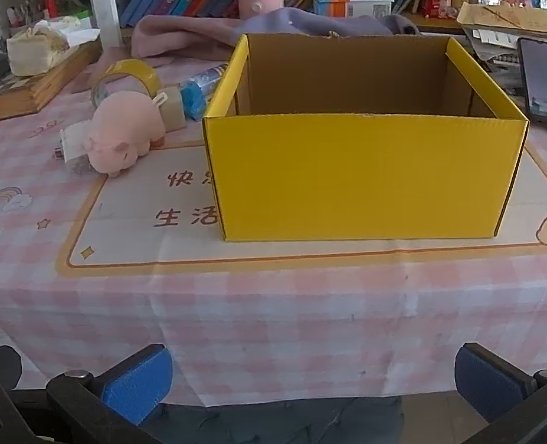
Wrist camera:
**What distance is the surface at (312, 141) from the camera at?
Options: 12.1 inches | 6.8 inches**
12.1 inches

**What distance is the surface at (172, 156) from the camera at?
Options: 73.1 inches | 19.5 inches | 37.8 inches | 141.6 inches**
19.5 inches

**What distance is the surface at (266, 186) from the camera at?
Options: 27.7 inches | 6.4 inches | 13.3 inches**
13.3 inches

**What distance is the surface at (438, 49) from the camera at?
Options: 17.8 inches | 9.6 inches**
17.8 inches

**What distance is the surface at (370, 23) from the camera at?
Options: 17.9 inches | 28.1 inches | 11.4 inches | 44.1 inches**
28.1 inches

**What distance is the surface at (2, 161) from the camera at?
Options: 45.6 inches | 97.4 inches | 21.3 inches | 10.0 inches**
21.3 inches

